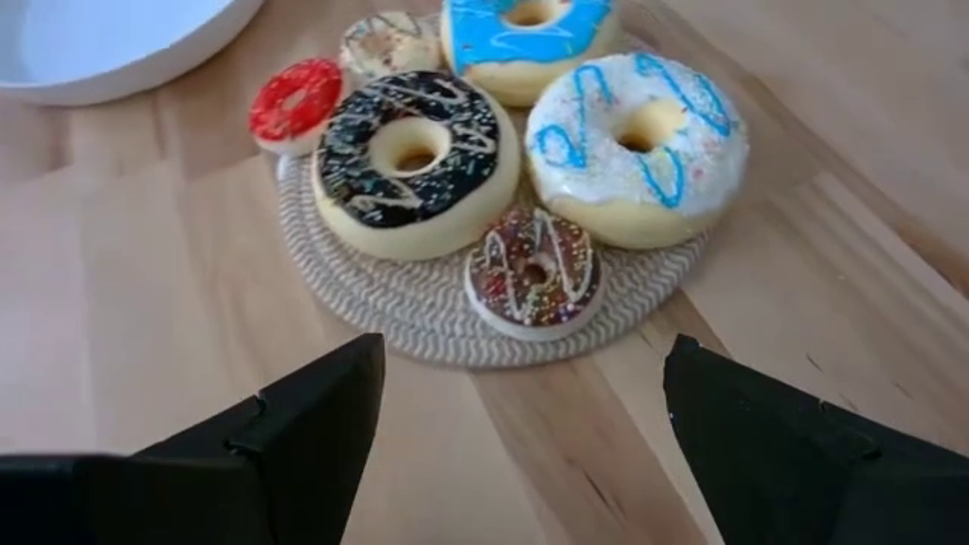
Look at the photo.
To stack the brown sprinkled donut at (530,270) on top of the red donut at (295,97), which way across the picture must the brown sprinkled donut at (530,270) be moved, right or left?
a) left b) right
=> a) left
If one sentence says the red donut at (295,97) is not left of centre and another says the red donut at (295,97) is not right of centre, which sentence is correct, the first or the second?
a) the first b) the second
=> b) the second
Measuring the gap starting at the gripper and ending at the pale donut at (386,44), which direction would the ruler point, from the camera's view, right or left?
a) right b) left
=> b) left
